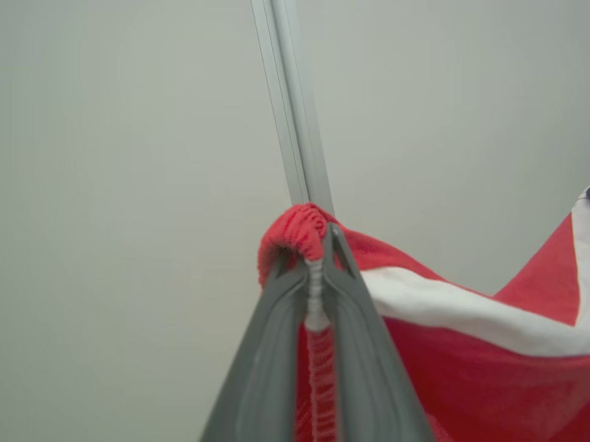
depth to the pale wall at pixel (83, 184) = 34.6 cm.
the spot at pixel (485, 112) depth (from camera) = 54.8 cm.
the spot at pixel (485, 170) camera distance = 56.0 cm.
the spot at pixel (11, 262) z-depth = 32.7 cm.
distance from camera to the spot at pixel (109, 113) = 36.2 cm.
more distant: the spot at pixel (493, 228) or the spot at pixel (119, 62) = The spot at pixel (493, 228).
